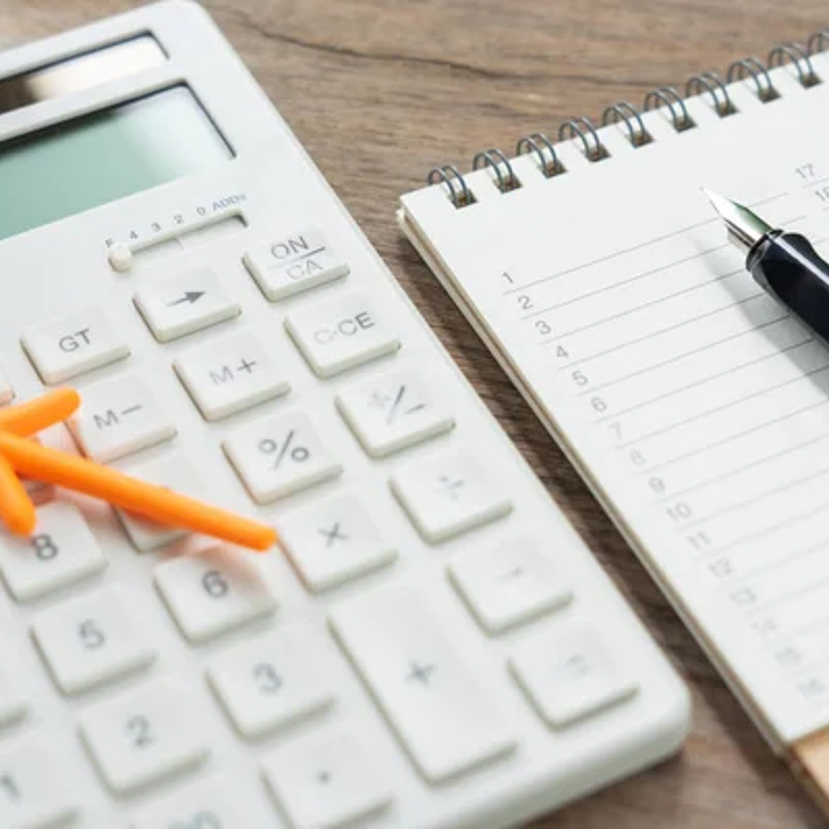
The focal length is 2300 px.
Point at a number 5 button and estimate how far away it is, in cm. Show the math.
Position in the image: (92, 641)
Opposite edges: (38, 645), (144, 637)
Span in the image = sqrt((144 - 38)^2 + (645 - 637)^2) = 106 px
True span: about 1.5 cm
Depth = focal length * true span / span in the image = 2300 * 1.5 / 106 = 32.5 cm
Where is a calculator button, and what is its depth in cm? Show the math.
Position in the image: (421, 682)
Opposite edges: (359, 597), (479, 763)
Span in the image = sqrt((479 - 359)^2 + (763 - 597)^2) = 205 px
True span: about 2.9 cm
Depth = focal length * true span / span in the image = 2300 * 2.9 / 205 = 32.5 cm
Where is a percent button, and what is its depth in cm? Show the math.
Position in the image: (280, 456)
Opposite edges: (229, 456), (338, 465)
Span in the image = sqrt((338 - 229)^2 + (465 - 456)^2) = 109 px
True span: about 1.7 cm
Depth = focal length * true span / span in the image = 2300 * 1.7 / 109 = 35.9 cm
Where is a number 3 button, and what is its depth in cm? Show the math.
Position in the image: (270, 684)
Opposite edges: (212, 687), (324, 682)
Span in the image = sqrt((324 - 212)^2 + (687 - 682)^2) = 112 px
True span: about 1.6 cm
Depth = focal length * true span / span in the image = 2300 * 1.6 / 112 = 32.9 cm
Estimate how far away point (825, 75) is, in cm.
41.3
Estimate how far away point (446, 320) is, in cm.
38.8
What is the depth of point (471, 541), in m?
0.341
